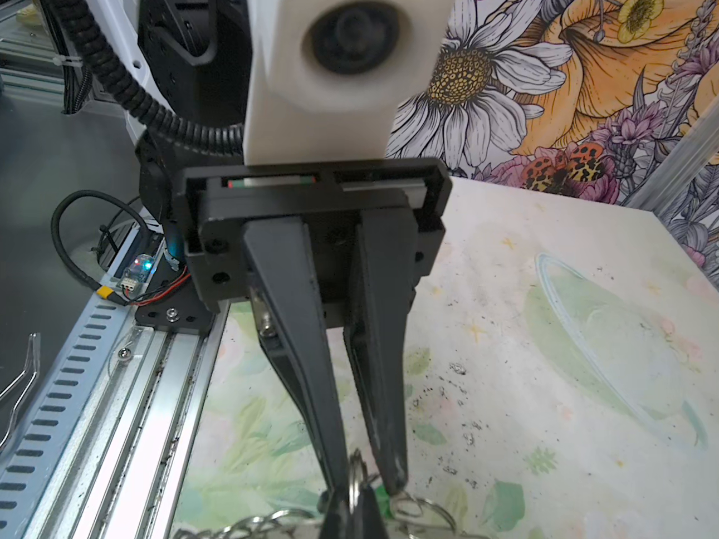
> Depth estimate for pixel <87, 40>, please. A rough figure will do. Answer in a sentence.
Measured from the camera, pixel <87, 40> is 0.10 metres away.
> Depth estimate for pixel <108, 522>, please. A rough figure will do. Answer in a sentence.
Measured from the camera, pixel <108, 522> is 0.25 metres away.
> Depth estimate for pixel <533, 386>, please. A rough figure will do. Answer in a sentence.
Measured from the camera, pixel <533, 386> is 0.39 metres away.
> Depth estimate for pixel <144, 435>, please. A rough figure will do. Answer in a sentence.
Measured from the camera, pixel <144, 435> is 0.29 metres away.
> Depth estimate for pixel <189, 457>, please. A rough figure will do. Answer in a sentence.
Measured from the camera, pixel <189, 457> is 0.29 metres away.
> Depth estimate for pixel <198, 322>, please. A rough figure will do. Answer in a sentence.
Measured from the camera, pixel <198, 322> is 0.36 metres away.
